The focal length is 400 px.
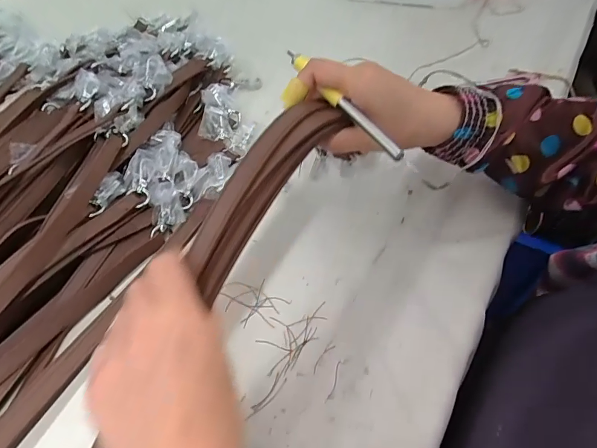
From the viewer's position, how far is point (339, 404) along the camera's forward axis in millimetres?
307

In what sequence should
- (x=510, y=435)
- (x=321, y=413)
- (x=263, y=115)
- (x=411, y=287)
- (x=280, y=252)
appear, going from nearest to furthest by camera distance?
(x=510, y=435) → (x=321, y=413) → (x=411, y=287) → (x=280, y=252) → (x=263, y=115)

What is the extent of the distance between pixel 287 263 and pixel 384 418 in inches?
6.13

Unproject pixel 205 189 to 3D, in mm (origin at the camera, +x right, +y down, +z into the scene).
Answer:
(-97, -36, 421)

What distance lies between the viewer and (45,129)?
0.431 metres

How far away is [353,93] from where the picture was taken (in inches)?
11.78

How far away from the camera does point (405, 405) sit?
29.9 centimetres

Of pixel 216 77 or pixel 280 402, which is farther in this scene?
pixel 216 77

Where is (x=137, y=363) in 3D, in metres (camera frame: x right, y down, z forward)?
(-0.078, 0.067, 0.194)

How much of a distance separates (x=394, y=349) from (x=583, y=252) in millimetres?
172

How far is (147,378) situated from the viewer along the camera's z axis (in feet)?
0.624

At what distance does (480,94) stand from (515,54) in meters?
0.293

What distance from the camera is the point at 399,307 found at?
1.147ft

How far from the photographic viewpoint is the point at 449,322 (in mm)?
339

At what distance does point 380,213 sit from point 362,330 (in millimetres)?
125

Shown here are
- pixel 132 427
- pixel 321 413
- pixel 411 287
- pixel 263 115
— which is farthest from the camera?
pixel 263 115

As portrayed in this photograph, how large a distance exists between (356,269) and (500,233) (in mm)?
140

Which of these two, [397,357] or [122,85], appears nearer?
[397,357]

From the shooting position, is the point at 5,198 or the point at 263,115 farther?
the point at 263,115

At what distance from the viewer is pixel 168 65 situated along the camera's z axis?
1.659 ft

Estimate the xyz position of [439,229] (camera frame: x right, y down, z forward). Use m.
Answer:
(0.137, 0.005, 0.389)

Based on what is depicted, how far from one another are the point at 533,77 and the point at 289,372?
44.5 cm

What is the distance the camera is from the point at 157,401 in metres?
0.187
